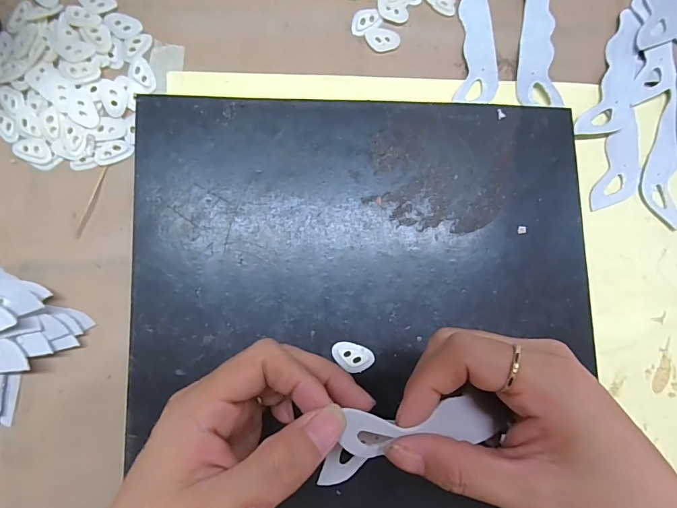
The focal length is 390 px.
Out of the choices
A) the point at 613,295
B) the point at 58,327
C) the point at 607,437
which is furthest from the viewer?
the point at 613,295

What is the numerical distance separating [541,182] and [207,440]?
257 millimetres

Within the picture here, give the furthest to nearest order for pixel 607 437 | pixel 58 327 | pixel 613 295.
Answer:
1. pixel 613 295
2. pixel 58 327
3. pixel 607 437

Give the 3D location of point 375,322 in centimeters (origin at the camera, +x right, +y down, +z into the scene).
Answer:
(2.4, 4.4, 25.0)

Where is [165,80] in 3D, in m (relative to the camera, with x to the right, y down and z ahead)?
(-0.125, -0.126, 0.281)

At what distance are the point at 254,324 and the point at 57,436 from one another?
0.144 meters

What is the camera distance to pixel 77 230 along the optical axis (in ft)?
0.860

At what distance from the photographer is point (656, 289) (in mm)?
289

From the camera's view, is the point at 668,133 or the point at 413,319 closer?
the point at 413,319

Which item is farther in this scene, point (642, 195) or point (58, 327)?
point (642, 195)

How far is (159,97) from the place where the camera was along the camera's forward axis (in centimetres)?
25.6

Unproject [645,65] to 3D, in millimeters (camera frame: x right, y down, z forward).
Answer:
(240, -147, 302)

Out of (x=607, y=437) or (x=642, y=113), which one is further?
(x=642, y=113)

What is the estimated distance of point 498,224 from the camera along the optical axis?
26.3 centimetres

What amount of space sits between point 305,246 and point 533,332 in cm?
16.0

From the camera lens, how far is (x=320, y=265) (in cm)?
25.1

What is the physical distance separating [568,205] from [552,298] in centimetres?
6.6

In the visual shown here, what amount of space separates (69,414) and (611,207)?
0.406m

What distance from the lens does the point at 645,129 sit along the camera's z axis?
0.301 meters

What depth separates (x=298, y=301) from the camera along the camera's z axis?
0.248 meters

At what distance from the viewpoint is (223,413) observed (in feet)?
0.511

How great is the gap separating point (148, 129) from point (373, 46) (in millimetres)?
173

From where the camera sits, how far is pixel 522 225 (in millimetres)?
264
